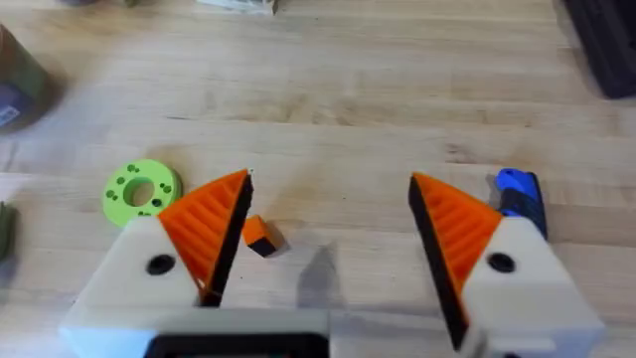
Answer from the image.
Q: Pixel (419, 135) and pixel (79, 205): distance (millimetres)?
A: approx. 434mm
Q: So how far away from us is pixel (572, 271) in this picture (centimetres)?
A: approx. 39.9cm
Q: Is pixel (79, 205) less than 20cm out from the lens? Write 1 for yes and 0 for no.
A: 0
